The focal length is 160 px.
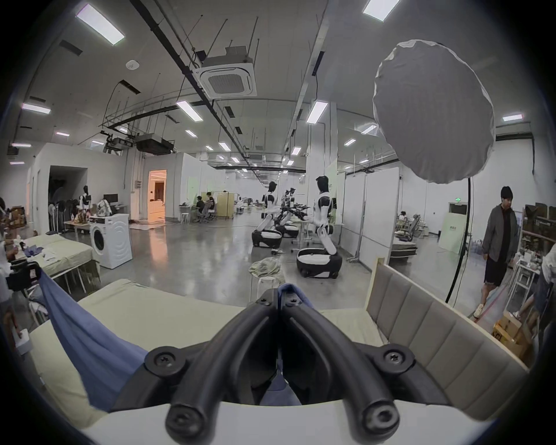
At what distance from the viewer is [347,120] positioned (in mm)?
5996

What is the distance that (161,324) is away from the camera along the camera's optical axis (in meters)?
0.635

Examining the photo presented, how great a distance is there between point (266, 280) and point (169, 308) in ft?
2.843

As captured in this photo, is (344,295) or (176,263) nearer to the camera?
(344,295)

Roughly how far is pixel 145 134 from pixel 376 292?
770.3 centimetres

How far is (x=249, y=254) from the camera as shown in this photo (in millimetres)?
3426

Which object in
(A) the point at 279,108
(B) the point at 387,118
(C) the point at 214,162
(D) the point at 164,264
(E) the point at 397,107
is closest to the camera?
(E) the point at 397,107

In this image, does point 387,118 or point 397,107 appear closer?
point 397,107

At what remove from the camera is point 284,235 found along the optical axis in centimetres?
504.9

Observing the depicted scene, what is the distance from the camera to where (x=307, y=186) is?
5.918 m

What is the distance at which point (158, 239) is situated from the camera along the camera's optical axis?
12.587 feet

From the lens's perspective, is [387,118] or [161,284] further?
[161,284]

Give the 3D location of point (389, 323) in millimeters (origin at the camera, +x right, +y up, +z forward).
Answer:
(598, -541, 646)

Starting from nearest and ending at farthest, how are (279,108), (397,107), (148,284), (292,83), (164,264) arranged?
(397,107), (148,284), (164,264), (292,83), (279,108)

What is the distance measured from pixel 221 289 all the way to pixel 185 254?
5.415 feet

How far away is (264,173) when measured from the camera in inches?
316.23

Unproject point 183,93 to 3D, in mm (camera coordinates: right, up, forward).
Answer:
(-3330, 4548, 3997)

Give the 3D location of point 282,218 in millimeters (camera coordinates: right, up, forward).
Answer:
(153, 121, 5338)

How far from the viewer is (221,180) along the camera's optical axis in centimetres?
777.8

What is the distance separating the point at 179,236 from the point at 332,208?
4258mm

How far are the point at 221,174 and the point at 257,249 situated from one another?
554.9 centimetres

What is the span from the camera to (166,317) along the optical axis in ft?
2.330

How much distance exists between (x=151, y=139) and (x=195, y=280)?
5.886 metres
